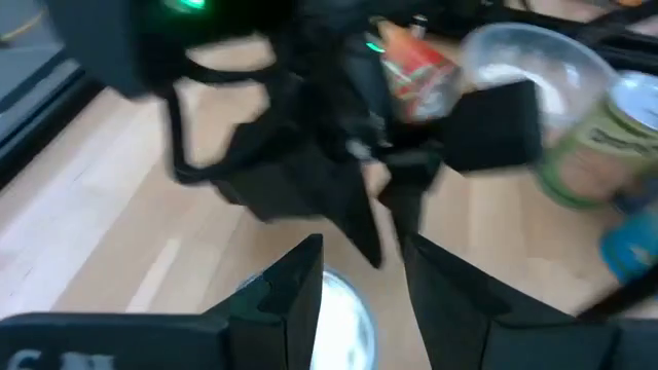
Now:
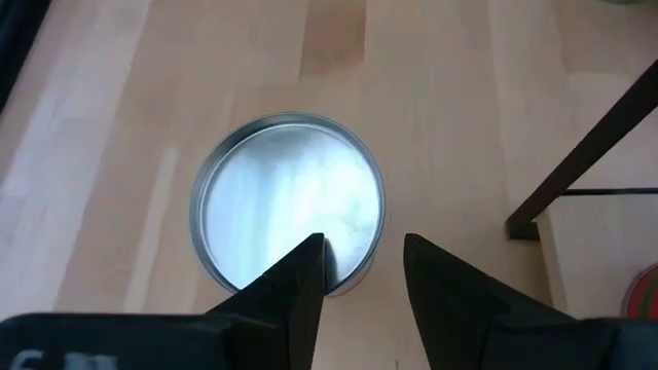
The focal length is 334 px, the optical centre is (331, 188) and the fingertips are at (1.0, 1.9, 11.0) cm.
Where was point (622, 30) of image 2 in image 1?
[573, 229]
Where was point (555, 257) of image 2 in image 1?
out of view
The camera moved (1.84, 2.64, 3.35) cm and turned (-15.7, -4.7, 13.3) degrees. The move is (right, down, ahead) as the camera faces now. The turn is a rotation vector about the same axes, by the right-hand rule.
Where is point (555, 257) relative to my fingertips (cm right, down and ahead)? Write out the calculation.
In image 1: out of view, so can't triangulate
Depth: about 14.8 cm
Right of the camera = (x - centre x) * depth / focal length = (555 - 331) * 14.8 / 334 = 9.9 cm
Down from the camera = (y - centre y) * depth / focal length = (257 - 188) * 14.8 / 334 = 3.1 cm
Offset = (right, down, depth) - fingertips = (9.9, 3.1, 14.8) - (1.0, 1.9, 11.0) = (8.9, 1.2, 3.8) cm
Would closing now pinch that exact spot? no
